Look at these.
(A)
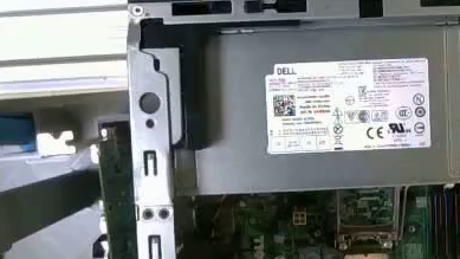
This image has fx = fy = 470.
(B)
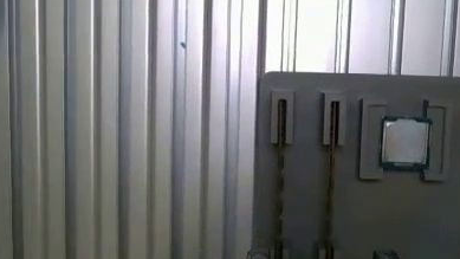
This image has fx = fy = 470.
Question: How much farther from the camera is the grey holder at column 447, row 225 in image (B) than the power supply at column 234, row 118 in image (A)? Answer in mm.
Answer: 126

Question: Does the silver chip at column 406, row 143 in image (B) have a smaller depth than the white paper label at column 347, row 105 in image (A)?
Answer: no

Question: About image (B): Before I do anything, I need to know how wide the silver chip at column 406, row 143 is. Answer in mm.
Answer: 34

